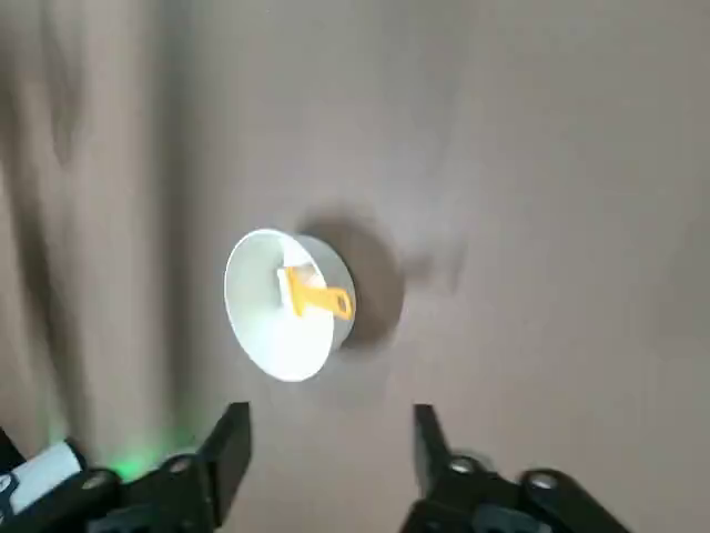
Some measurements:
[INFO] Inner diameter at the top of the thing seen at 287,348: 4.3 inches
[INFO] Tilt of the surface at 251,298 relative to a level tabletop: 63 degrees
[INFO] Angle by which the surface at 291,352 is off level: 50 degrees
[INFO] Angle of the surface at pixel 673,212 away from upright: 90 degrees
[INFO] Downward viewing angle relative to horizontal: 52 degrees
